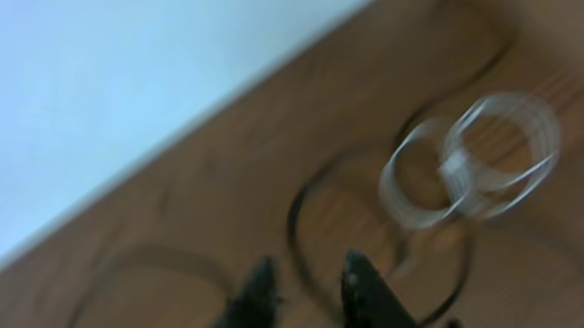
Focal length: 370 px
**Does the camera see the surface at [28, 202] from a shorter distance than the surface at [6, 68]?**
no

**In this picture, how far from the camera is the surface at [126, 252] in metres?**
0.541 m

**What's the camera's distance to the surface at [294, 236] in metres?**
0.470 m

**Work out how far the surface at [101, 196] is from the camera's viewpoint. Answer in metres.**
0.587 m

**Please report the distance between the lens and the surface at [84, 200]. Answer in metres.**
0.596 m

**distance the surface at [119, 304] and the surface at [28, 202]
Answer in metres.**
0.206 m

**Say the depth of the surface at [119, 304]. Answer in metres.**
0.519 m

